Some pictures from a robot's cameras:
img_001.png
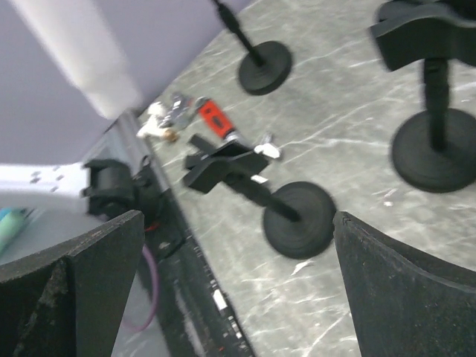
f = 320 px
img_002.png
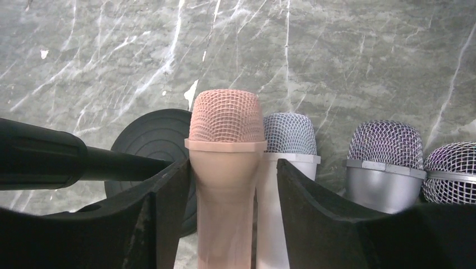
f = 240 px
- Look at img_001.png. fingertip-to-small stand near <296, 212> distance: 294 mm
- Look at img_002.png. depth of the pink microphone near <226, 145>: 127 mm
